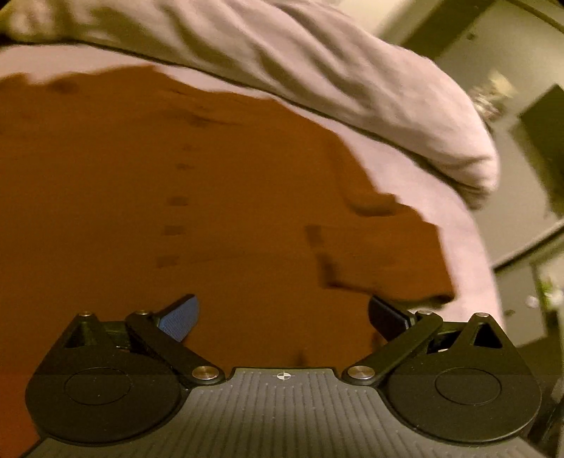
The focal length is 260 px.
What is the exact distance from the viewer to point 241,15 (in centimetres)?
31.7

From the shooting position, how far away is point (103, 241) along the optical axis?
15.4 centimetres

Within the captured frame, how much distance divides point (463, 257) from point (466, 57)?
107.72 inches

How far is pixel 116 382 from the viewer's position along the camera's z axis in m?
0.048

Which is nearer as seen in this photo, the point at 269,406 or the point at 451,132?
the point at 269,406

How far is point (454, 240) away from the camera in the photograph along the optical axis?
1.507ft

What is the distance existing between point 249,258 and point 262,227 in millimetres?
33

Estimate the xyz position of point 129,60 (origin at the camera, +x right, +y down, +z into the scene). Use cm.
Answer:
(-23.6, -26.3, 28.5)

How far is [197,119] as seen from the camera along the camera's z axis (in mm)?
256

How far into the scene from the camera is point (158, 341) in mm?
73

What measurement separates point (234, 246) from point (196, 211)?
4.2 cm

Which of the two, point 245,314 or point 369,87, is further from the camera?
point 369,87

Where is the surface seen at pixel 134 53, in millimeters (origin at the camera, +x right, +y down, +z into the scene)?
(-237, -285, 294)

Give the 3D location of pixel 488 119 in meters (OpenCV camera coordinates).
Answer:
(1.730, -0.959, 1.577)

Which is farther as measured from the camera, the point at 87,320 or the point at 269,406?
the point at 87,320

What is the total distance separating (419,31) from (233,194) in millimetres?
3948

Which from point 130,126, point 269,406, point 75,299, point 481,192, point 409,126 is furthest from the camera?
point 481,192

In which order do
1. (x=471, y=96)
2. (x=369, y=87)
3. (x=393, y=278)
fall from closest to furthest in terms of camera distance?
(x=393, y=278) < (x=369, y=87) < (x=471, y=96)

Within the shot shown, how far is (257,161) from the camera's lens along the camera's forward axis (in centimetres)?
26.3

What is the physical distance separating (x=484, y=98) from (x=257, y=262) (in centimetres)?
226.9

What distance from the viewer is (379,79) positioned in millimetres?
404

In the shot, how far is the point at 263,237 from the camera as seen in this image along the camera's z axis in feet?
0.736

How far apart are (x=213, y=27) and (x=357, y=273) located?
0.399m
